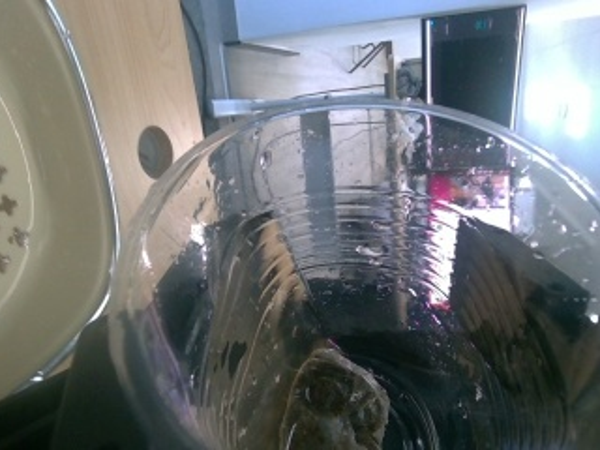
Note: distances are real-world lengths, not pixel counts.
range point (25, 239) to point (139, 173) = 20.2 centimetres
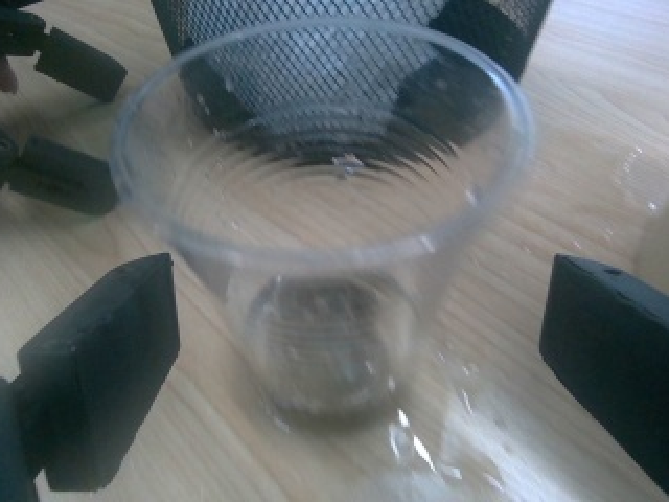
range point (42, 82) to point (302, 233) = 21.7 centimetres
